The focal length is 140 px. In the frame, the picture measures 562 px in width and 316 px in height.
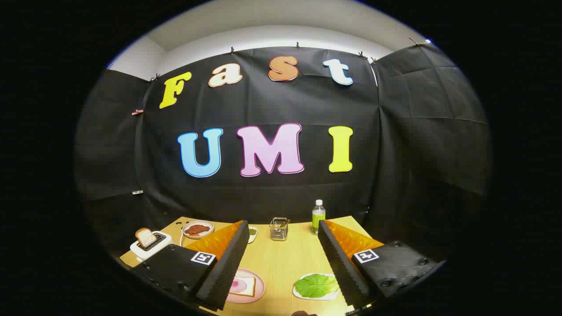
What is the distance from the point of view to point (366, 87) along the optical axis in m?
0.792

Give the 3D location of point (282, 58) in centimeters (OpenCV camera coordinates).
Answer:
(0.0, -78.2, 75.9)

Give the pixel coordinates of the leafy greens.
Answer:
(317, 285)

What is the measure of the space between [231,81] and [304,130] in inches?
23.48

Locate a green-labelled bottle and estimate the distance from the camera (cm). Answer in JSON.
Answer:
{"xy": [318, 217], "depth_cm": 57.7}

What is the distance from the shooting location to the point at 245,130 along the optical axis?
793 mm

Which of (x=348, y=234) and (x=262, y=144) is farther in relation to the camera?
(x=262, y=144)

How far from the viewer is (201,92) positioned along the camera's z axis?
0.776 meters

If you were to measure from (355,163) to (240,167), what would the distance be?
2.301 ft

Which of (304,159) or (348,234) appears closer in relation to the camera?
(348,234)

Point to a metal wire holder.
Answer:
[279,229]

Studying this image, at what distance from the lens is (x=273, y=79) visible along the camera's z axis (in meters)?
0.776

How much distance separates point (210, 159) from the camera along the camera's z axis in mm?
807

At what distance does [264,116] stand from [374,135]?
72.8 centimetres

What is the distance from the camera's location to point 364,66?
781 mm

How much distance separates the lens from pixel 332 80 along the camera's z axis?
2.577 feet

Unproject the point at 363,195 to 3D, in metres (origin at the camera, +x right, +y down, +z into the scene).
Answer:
(0.564, 0.292, 0.853)

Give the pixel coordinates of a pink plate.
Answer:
(259, 294)

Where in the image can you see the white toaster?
[152,248]

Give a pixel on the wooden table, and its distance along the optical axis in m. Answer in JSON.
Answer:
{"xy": [281, 263], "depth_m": 0.408}

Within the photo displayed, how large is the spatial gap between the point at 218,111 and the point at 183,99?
0.347 meters

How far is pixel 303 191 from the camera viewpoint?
0.826m
